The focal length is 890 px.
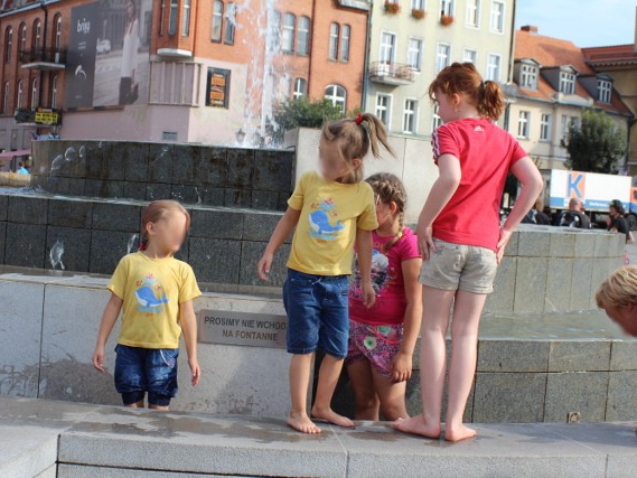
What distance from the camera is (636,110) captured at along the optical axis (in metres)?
67.4

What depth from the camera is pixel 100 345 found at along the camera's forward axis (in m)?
4.53

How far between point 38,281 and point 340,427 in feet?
6.86

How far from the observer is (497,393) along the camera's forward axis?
17.7ft

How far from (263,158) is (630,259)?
566 inches

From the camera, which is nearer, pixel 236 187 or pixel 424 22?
pixel 236 187

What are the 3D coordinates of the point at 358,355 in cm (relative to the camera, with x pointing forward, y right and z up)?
(496, 22, -65)

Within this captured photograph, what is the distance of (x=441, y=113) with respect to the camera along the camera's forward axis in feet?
14.5

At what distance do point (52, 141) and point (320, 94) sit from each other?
3954 centimetres

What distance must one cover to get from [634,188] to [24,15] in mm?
39101

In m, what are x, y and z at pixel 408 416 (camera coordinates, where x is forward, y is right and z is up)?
(4.97, 0.50, -0.99)

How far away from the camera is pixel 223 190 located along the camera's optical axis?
28.7 feet

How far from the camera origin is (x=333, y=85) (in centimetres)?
4960

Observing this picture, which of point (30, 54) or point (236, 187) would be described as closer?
point (236, 187)

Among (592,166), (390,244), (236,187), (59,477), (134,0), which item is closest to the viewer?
(59,477)

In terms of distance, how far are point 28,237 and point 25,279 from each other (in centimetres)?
174

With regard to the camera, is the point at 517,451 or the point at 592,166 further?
the point at 592,166

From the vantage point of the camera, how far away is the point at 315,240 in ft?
14.2

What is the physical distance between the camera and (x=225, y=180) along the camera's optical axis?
8.72 meters

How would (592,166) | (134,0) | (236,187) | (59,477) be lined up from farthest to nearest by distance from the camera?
(592,166)
(134,0)
(236,187)
(59,477)

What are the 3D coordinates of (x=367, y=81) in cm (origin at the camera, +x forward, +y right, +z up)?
(5106, 282, 904)

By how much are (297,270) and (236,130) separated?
4115 centimetres

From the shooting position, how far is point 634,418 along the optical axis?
5833 mm
